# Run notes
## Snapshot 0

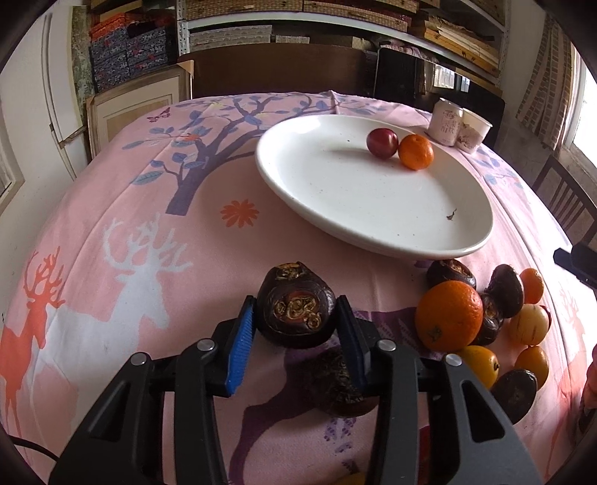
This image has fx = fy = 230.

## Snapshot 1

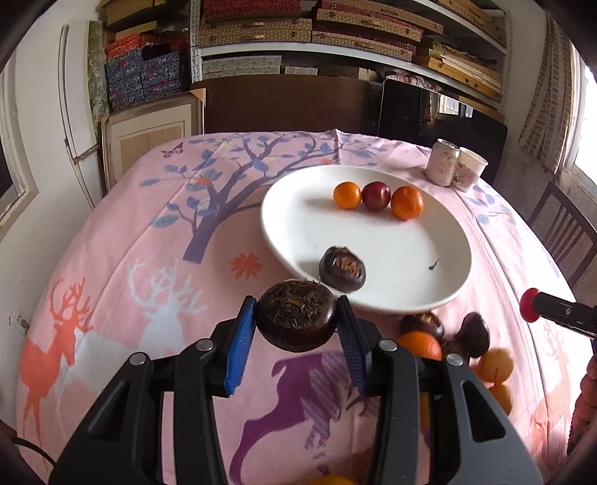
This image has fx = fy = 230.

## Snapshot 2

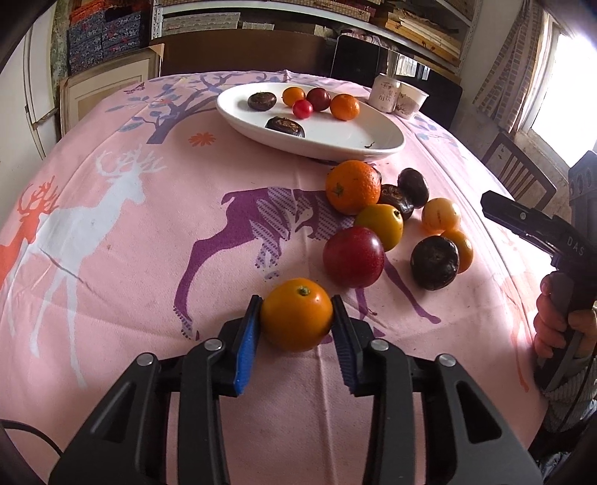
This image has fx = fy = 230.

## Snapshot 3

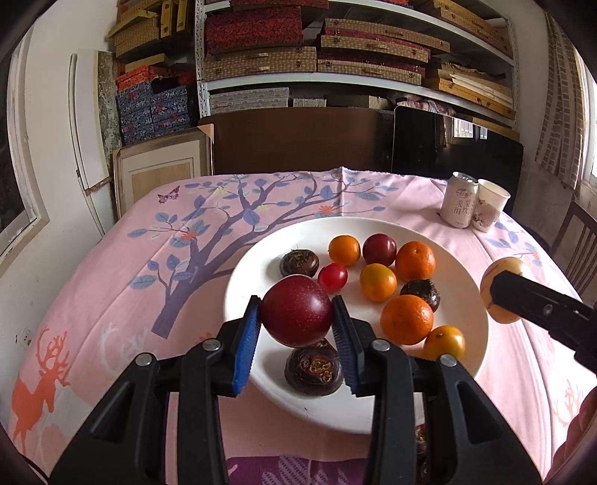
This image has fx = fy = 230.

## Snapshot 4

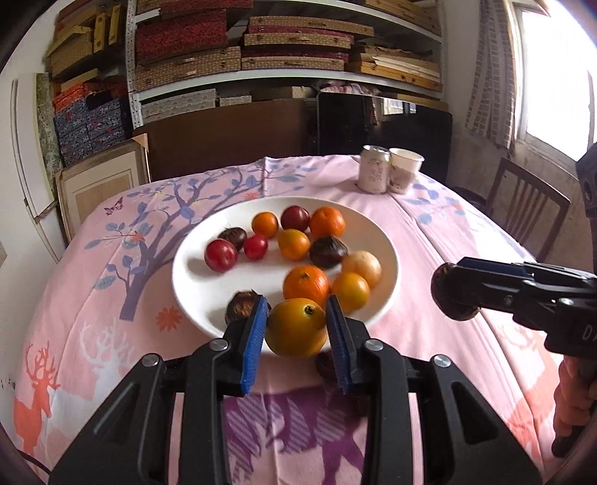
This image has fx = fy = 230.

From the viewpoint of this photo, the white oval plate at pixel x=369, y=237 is 286 mm away.
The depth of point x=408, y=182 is 418 mm.
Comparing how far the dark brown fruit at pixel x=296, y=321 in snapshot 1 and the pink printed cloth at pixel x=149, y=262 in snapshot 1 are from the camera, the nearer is the dark brown fruit.
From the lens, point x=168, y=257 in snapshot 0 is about 154 mm away.
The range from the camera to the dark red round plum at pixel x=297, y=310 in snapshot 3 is 103 mm.
